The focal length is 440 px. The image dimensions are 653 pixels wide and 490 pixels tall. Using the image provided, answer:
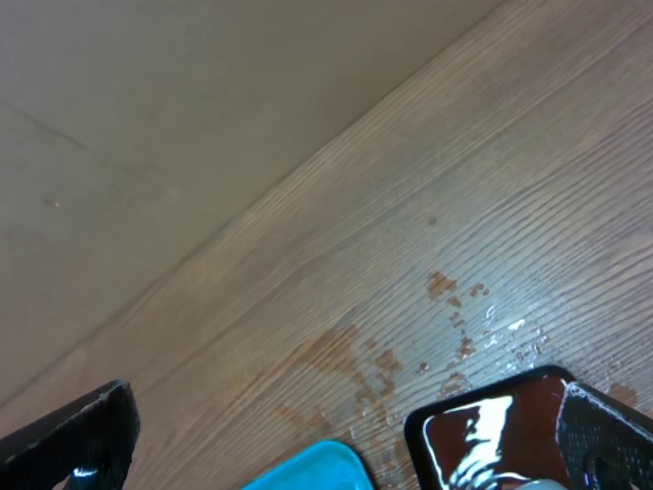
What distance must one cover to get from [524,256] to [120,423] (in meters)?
0.498

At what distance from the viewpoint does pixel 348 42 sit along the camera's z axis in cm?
57.8

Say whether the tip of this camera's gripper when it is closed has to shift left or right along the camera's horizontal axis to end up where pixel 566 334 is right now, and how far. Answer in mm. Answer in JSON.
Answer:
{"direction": "right", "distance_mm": 255}

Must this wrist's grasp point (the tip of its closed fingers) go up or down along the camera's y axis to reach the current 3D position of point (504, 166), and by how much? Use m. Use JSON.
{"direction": "up", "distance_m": 0.134}

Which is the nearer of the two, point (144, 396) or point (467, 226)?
point (467, 226)

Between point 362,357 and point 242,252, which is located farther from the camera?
point 242,252

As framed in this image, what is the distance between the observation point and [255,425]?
0.617 m

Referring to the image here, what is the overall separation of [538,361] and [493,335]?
2.12 inches

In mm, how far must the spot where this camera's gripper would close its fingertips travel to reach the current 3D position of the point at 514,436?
441

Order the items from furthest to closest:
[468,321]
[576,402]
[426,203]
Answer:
[426,203] → [468,321] → [576,402]

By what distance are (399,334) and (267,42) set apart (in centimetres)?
39.4

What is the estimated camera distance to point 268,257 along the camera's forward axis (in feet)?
2.274

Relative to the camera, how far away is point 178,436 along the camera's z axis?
675 millimetres

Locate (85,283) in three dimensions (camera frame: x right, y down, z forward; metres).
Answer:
(-0.395, 0.064, 0.739)

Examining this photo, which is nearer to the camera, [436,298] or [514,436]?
[514,436]

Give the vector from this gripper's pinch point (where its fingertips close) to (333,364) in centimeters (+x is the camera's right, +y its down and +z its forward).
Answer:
(0.7, 12.3, 49.1)

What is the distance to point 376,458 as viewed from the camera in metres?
0.522

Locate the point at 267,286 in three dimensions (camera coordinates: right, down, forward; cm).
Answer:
(-8.9, 6.3, 67.8)

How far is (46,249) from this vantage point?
65.3 centimetres

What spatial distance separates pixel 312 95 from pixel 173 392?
1.646ft

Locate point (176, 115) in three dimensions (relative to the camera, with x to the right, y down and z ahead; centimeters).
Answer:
(-18.9, -16.5, 56.5)

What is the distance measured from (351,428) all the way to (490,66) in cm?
52.0

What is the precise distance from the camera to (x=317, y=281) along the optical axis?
0.636 m

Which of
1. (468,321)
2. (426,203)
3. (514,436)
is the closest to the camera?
(514,436)

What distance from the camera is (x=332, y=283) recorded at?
2.047 feet

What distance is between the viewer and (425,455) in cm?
49.2

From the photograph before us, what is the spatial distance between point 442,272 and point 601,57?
1.097 ft
